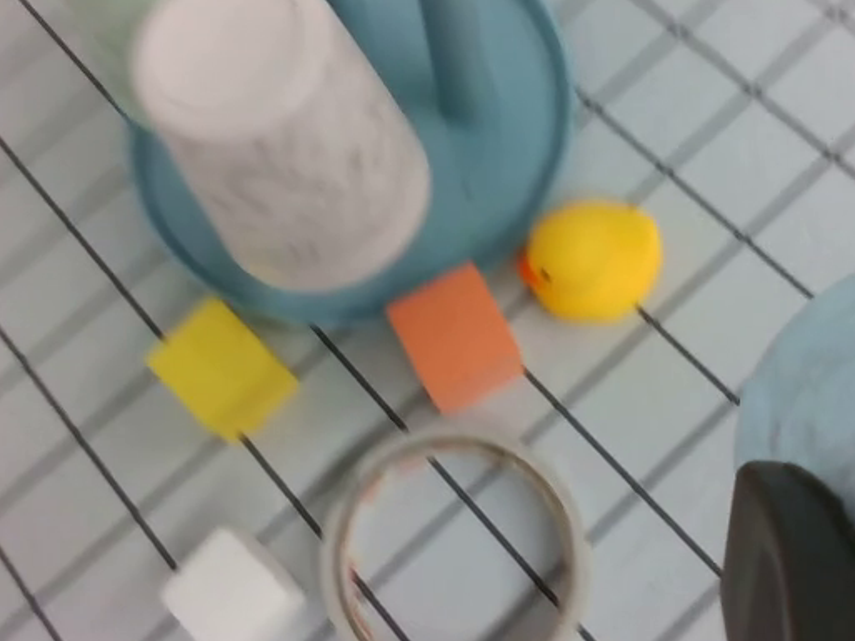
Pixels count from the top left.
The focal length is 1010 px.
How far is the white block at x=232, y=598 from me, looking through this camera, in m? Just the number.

0.35

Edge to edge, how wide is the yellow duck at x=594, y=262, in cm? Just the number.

5

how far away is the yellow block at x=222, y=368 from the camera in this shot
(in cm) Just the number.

38

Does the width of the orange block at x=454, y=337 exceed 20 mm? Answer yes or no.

yes

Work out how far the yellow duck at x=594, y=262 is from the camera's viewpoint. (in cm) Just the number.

37

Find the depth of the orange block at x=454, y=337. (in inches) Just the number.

14

